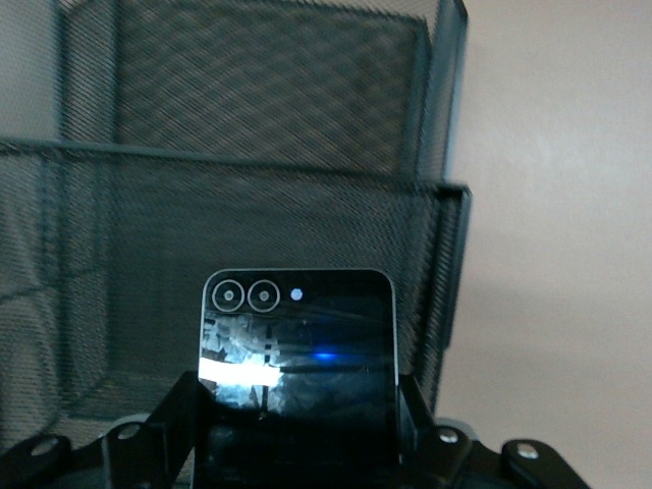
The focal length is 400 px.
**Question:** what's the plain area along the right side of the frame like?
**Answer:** a smooth, pale beige-pink surface

**Question:** Does the squarish black folded phone at <296, 341> lie beyond 40cm of the camera?
**Answer:** no

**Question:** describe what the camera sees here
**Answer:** A shiny dark phone with two round cameras sits between black gripper fingers, in front of dark wire mesh bins and a plain pale surface.

